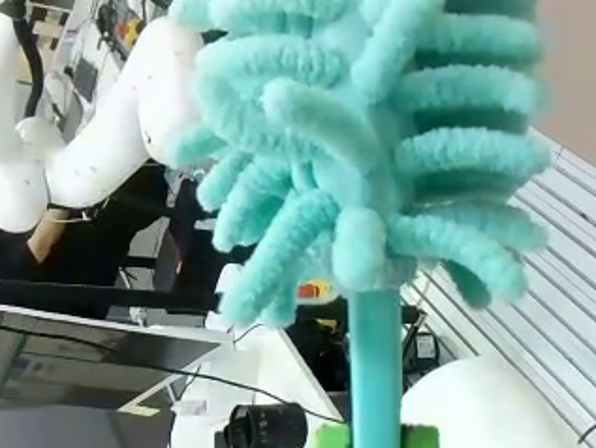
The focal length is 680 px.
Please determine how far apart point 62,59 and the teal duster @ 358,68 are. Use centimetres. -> 335.9 centimetres
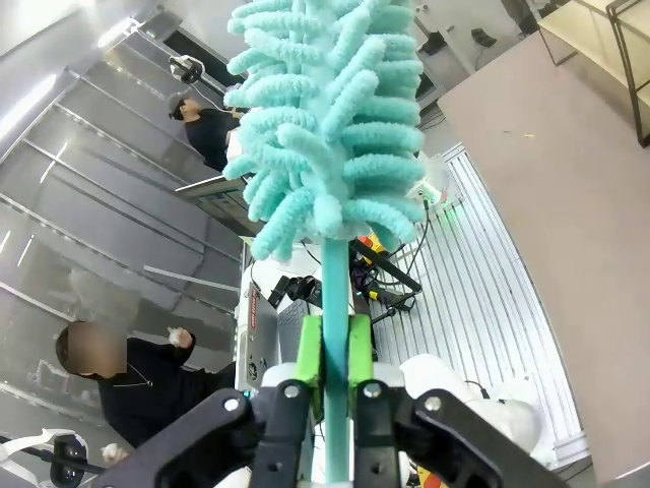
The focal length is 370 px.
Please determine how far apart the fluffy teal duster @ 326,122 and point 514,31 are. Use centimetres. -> 305.7 centimetres
